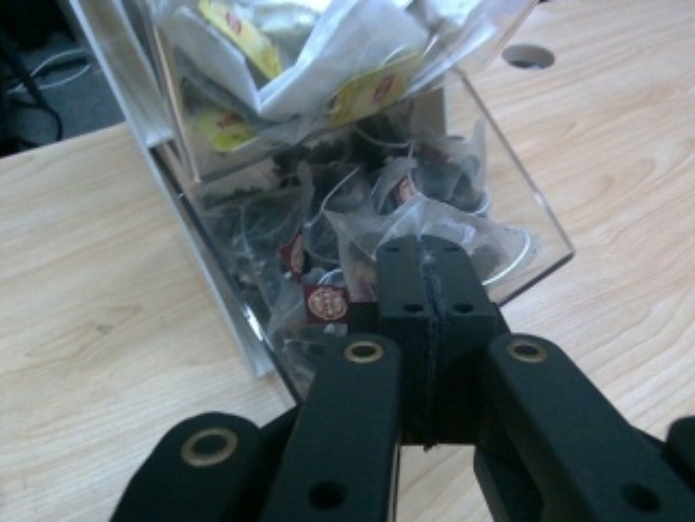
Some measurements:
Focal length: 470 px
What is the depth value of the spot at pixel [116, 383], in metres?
0.252 m
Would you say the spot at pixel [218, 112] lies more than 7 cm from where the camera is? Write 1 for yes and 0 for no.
1
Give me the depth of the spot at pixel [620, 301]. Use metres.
0.264 m
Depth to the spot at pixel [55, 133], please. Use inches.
58.6 in
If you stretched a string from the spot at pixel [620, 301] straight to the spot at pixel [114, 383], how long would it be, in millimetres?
283 mm
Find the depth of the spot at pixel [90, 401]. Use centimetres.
24.6 cm
